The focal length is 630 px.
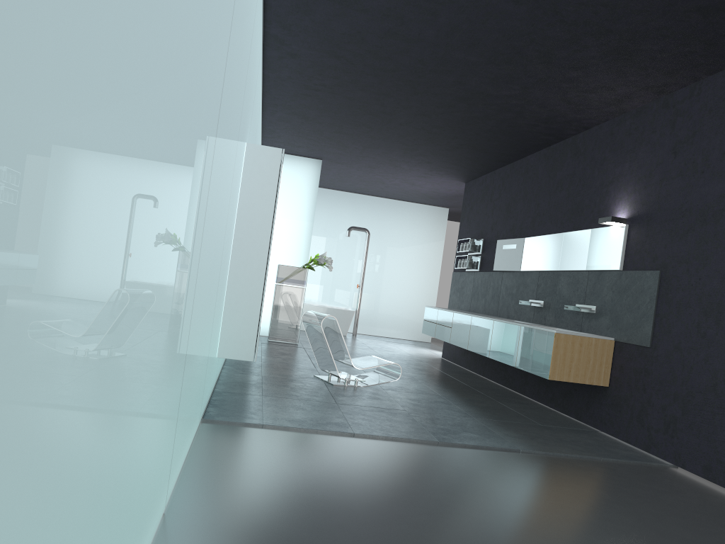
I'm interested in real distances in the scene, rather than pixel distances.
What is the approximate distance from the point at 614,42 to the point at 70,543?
19.5 feet

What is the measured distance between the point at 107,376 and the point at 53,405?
40cm

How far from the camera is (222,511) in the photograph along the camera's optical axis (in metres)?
3.36

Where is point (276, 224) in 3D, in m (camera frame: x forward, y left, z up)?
(12.88, 1.77, 1.26)

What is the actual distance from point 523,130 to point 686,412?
4631 mm

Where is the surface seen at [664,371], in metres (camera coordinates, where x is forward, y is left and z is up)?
(6.24, -3.00, -0.85)

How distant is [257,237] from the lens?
6.45 meters

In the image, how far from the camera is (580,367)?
709cm

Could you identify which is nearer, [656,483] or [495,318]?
[656,483]

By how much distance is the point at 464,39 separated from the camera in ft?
20.0

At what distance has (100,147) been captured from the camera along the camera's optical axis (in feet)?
3.77

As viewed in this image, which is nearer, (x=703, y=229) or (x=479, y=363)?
(x=703, y=229)

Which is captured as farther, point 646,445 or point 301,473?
point 646,445

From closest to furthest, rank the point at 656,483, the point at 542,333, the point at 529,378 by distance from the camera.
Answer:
the point at 656,483 < the point at 542,333 < the point at 529,378

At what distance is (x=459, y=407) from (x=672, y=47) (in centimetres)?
437

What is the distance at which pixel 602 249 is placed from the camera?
7613 mm

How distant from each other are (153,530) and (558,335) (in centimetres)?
526

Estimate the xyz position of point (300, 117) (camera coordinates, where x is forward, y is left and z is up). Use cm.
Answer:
(991, 98, 265)

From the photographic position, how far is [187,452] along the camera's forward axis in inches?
169

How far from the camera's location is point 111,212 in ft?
4.25

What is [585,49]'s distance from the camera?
19.5 ft

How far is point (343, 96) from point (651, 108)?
3.84 m

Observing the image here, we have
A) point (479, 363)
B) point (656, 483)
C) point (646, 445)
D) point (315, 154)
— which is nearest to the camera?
point (656, 483)
